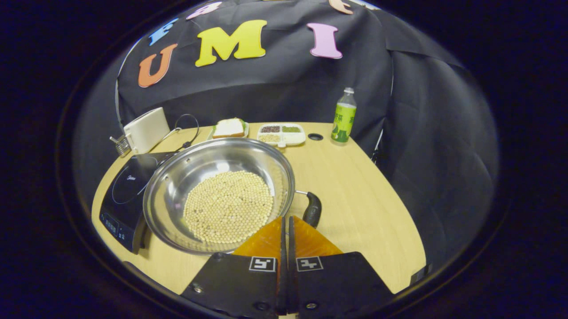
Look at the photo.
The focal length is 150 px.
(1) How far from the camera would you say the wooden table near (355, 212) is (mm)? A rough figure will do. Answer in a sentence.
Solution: From the look of it, the wooden table near (355, 212) is 241 mm from the camera.
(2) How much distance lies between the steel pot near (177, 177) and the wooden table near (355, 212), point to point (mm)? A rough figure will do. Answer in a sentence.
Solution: The wooden table near (355, 212) lies at a distance from the steel pot near (177, 177) of about 374 mm.
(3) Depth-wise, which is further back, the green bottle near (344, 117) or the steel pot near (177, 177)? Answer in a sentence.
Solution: Depth comparison of the green bottle near (344, 117) and the steel pot near (177, 177): the farther is the green bottle.
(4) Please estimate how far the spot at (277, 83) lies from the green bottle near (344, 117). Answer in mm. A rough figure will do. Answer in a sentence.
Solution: The straight-line distance between the spot at (277, 83) and the green bottle near (344, 117) is 423 mm.
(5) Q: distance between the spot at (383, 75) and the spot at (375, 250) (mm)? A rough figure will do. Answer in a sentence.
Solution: A straight line from the spot at (383, 75) to the spot at (375, 250) would be 974 mm long.
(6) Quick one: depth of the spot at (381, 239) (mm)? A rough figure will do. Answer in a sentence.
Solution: Along the camera's viewing axis, the spot at (381, 239) is 181 mm out.
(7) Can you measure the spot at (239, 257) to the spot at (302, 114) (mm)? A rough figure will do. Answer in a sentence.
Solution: The straight-line distance between the spot at (239, 257) and the spot at (302, 114) is 765 mm.
